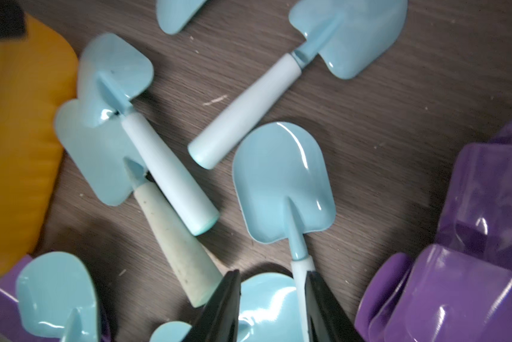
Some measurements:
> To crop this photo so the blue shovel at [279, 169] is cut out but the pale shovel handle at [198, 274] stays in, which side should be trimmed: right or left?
Right.
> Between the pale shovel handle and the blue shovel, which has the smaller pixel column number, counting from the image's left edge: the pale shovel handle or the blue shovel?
The pale shovel handle.
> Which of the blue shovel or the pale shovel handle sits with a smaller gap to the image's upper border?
The blue shovel.
